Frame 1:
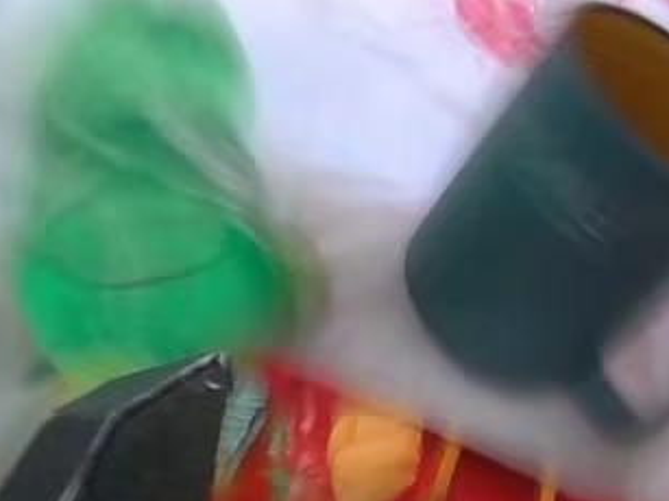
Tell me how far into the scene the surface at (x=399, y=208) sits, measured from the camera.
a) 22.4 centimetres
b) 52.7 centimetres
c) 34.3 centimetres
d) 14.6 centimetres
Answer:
a)
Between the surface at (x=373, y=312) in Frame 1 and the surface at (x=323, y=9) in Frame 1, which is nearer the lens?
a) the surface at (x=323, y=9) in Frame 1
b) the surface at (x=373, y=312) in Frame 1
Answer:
b)
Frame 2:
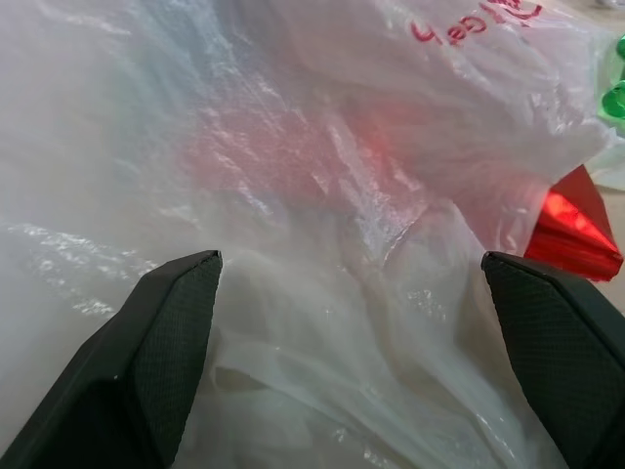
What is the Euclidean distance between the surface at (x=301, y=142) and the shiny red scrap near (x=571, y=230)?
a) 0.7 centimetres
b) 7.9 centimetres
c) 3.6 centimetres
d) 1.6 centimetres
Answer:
b)
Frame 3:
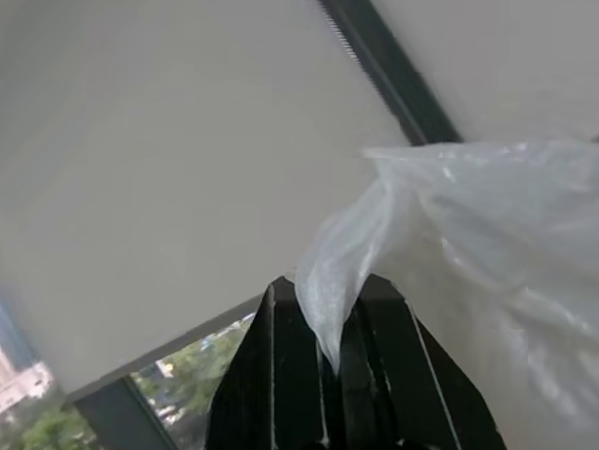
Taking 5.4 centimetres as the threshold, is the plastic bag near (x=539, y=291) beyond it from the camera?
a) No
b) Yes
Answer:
b)
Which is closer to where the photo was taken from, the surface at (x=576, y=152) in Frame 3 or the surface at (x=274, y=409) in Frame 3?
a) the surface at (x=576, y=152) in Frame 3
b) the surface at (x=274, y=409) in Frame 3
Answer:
b)
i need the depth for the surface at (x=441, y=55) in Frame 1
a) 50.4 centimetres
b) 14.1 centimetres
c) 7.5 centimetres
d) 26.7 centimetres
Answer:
d)
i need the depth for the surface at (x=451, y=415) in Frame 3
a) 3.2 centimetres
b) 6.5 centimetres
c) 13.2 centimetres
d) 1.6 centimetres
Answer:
b)
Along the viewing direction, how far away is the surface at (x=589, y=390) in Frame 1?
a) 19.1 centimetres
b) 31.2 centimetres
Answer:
a)
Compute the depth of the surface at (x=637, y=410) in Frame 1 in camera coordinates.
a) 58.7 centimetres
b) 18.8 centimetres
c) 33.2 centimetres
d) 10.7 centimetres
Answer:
b)
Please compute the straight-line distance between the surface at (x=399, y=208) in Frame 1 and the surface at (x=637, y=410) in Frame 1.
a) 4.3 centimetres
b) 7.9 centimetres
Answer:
b)
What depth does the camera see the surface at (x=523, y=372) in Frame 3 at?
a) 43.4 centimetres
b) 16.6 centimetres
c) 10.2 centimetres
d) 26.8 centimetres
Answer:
c)
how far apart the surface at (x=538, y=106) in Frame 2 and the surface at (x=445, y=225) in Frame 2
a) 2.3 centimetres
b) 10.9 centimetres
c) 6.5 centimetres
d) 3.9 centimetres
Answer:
d)
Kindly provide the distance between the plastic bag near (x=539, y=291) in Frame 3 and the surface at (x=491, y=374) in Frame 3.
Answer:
1.8 centimetres
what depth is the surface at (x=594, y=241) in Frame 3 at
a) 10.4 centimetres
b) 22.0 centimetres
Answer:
a)
